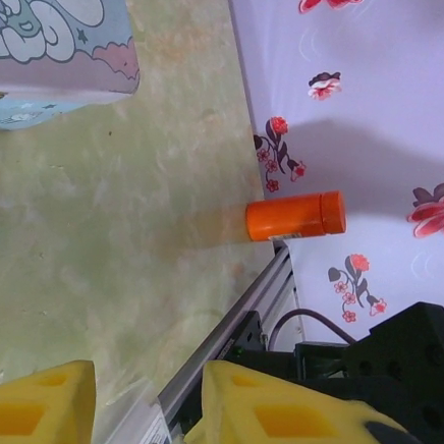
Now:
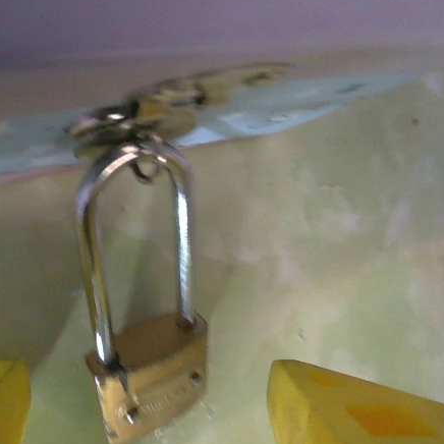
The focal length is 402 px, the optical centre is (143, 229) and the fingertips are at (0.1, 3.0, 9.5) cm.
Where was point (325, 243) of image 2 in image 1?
[55, 201]
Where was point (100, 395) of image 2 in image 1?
out of view
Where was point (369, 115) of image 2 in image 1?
[82, 126]
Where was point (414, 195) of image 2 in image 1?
[111, 177]
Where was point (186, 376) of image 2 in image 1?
out of view
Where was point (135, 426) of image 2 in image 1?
out of view
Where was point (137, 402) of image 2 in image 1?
out of view
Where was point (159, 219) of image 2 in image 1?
out of view
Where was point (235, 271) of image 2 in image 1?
out of view
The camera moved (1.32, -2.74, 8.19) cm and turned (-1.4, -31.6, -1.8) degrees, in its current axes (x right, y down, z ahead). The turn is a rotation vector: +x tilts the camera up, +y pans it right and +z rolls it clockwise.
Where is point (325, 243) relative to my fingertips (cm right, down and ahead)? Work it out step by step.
In image 1: (55, 201)
Lens distortion: small
Without the rotation = (55, 201) rotated by (1.4, 31.6, 1.8) degrees = (285, 190)
Disparity in y = 190 − 243 = -53 px
Pixels from centre = 190 − 229 = -39 px
Depth = (focal length × move down − pixels from centre × move ahead) / disparity = (402 × (-2.74) − (-39) × 8.19) / (-53) = (-1101.48 − (-319.41)) / (-53) = -782.07 / (-53) = 14.8 cm
Right of the camera = (x − centre x) × depth / focal length = (325 − 143) × 14.8 / 402 = 6.7 cm
Down from the camera = (y − centre y) × depth / focal length = (243 − 229) × 14.8 / 402 = 0.5 cm
Offset = (right, down, depth) − fingertips = (6.7, 0.5, 14.8) − (0.1, 3.0, 9.5) = (6.6, -2.5, 5.3) cm
If I closed now, would that point be between the fingertips? no
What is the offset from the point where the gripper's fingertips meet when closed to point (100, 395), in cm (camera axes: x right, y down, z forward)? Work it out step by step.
In image 1: out of view, so can't triangulate
Depth by eye ≈ 8.8 cm
Right of the camera = (x − centre x) × depth / focal length = (100 − 143) × 8.8 / 402 = -0.9 cm
Down from the camera = (y − centre y) × depth / focal length = (395 − 229) × 8.8 / 402 = 3.6 cm
Offset = (right, down, depth) − fingertips = (-0.9, 3.6, 8.8) − (0.1, 3.0, 9.5) = (-1.0, 0.6, -0.7) cm
If I closed now, would that point be between the fingertips? yes
